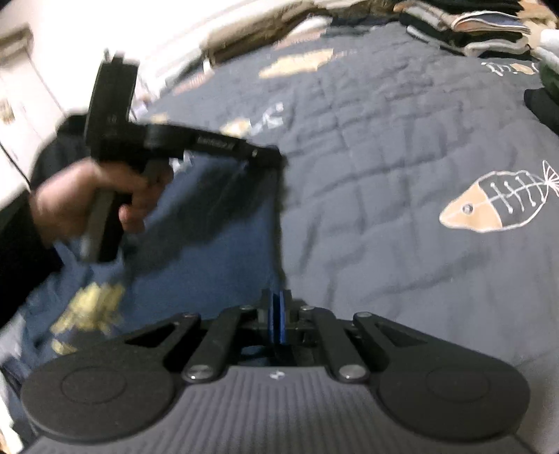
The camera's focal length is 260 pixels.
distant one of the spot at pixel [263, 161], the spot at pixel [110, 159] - the spot at pixel [263, 161]
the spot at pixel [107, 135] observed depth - 15 cm
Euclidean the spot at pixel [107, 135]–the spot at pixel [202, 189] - 14 cm
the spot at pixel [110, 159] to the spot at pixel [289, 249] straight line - 16 cm
